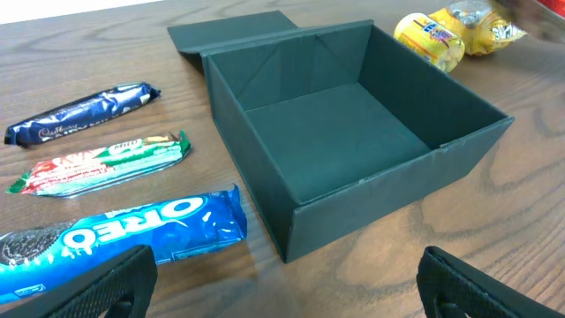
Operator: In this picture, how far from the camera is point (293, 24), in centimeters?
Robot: Approximately 48.7 centimeters.
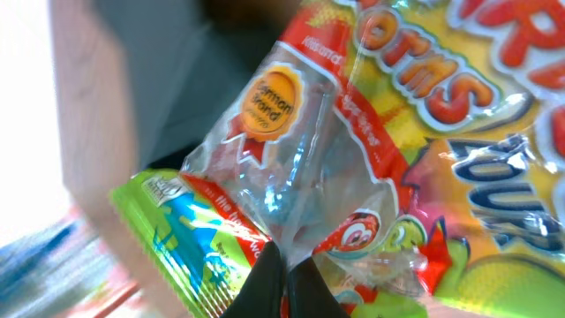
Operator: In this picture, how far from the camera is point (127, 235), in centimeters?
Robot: Approximately 69.3 centimeters.
